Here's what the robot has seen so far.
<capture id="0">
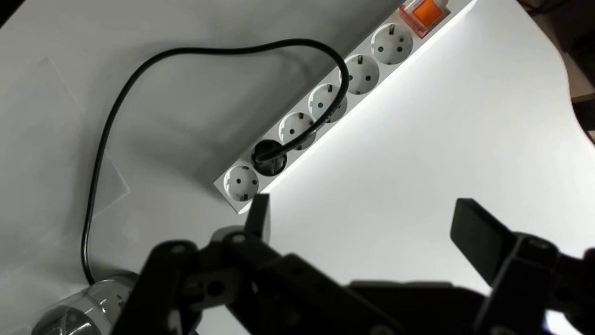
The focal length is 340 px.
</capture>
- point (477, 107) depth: 36 centimetres
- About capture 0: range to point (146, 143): 43 centimetres
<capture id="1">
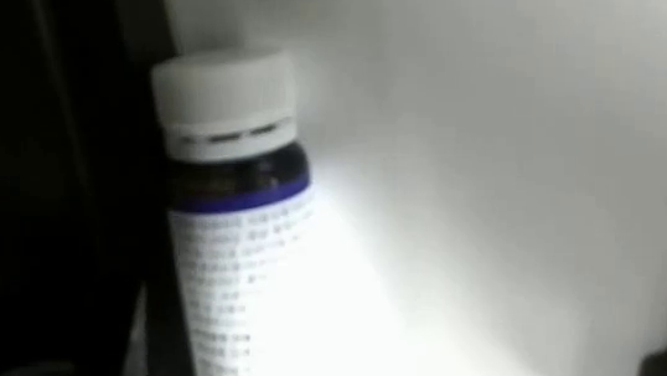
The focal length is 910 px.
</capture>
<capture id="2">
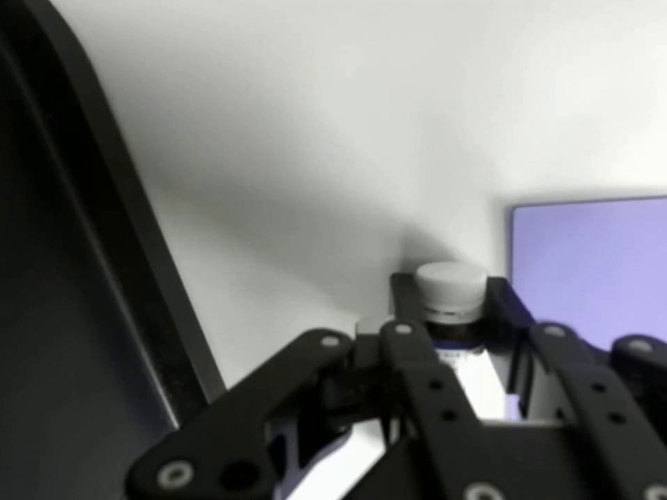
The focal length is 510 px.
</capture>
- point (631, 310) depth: 17 centimetres
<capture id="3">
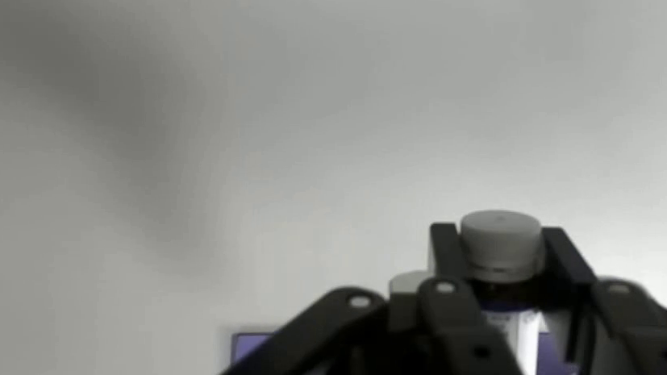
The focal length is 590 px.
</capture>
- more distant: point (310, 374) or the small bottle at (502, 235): The small bottle at (502, 235)
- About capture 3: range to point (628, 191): 30 centimetres
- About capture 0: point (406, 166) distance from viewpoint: 38 centimetres
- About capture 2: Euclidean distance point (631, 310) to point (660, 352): 6 centimetres
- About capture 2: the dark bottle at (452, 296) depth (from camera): 15 centimetres
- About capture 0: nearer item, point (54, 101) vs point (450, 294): Point (450, 294)
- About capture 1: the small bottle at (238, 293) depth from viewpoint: 15 centimetres
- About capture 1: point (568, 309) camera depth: 15 centimetres
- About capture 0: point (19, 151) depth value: 47 centimetres
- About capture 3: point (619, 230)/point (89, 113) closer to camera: Point (89, 113)
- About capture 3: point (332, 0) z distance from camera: 25 centimetres
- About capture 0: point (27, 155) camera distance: 47 centimetres
